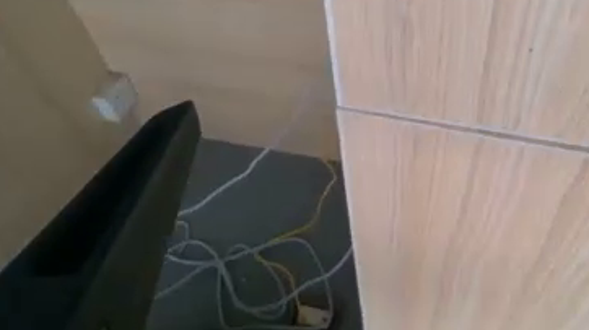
Operator: Tell me how far into the scene the spot at pixel (246,31) sits, measured from the camera. Use a full sentence.
Robot: The distance from the camera to the spot at pixel (246,31) is 1.12 m.
Operator: From the viewpoint of this shot, is the drawer fronts near (586,251) under 0.56 m away?
Robot: Yes
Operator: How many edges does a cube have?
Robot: A cube has twelve edges.
Operator: I'd like the distance from the camera to the spot at pixel (153,54). Use a full sentence.
Robot: The spot at pixel (153,54) has a depth from the camera of 1.29 m.
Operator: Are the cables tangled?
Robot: Yes, they are.
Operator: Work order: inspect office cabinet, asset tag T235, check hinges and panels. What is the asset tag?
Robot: T235
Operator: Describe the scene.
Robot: Pale wood-grain panels stand on the right, beside a dark grey floor with tangled white and yellow cables on it. A long black object reaches in from the lower left. Behind it are tan surfaces, with a small whitish box mounted on the left one.
